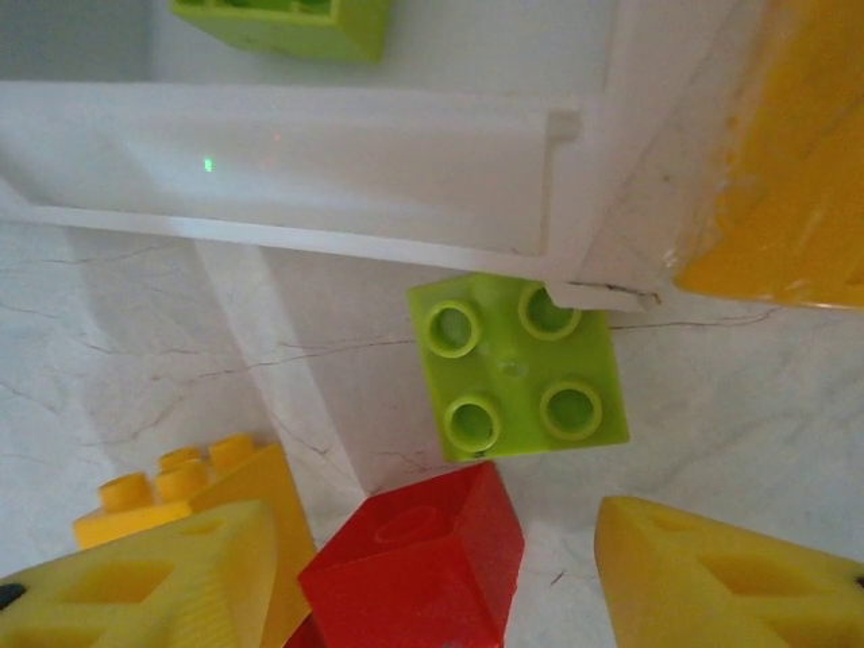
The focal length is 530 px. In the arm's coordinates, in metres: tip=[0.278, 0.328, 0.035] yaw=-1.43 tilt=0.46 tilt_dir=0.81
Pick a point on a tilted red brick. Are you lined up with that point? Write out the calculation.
Tilted red brick: at (417, 567)
Going straight down, the gripper lands at: (434, 525)
Offset right in the picture: about -0.001 m
Offset up in the picture: about -0.004 m
Picture right, in the arm's axes = (cos(yaw), sin(yaw)) = (cos(-1.43), sin(-1.43)) = (0.140, -0.990)
Picture up, in the arm's axes = (-sin(yaw), cos(yaw)) = (0.990, 0.140)
Move = offset right * picture right + offset up * picture up = -0.001 * (0.140, -0.990) + (-0.004) * (0.990, 0.140) = (-0.004, 0.000) m
New position = tip + move = (0.278, 0.328) + (-0.004, 0.000) = (0.274, 0.328) m
Length of the move = sqrt((-0.004)^2 + 0.000^2) = 0.004 m
Lined up (within 0.02 m)? 0.004 < 0.02, so yes
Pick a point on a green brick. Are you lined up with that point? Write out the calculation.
Green brick: at (520, 365)
Going straight down, the gripper lands at: (434, 525)
Offset right in the picture: about 0.015 m
Offset up in the picture: about 0.028 m
Picture right, in the arm's axes = (cos(yaw), sin(yaw)) = (cos(-1.43), sin(-1.43)) = (0.140, -0.990)
Picture up, in the arm's axes = (-sin(yaw), cos(yaw)) = (0.990, 0.140)
Move = offset right * picture right + offset up * picture up = 0.015 * (0.140, -0.990) + 0.028 * (0.990, 0.140) = (0.030, -0.011) m
New position = tip + move = (0.278, 0.328) + (0.030, -0.011) = (0.308, 0.317) m
Length of the move = sqrt(0.030^2 + (-0.011)^2) = 0.032 m
Lined up (within 0.02 m)? 0.032 >= 0.02, so no
